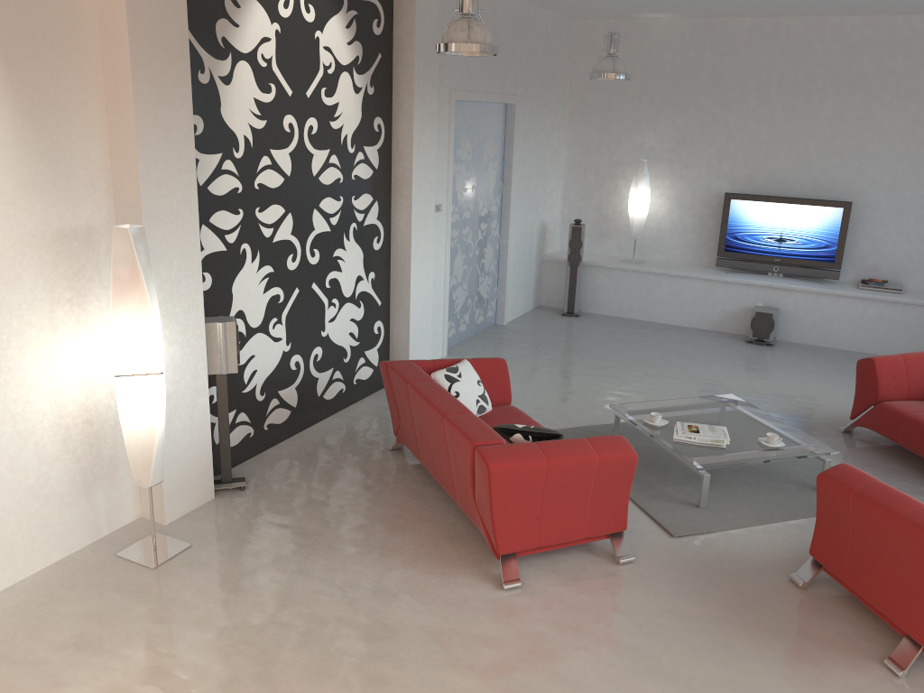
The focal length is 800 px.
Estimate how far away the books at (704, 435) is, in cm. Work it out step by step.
Endpoints: (673, 431), (729, 438)
Real size ≈ 38.5 cm
Size in the image = √((729 − 673)² + (438 − 431)²) = 56 px
Depth = focal length × real size / size in the image = 800 × 38.5 / 56 = 550.0 cm
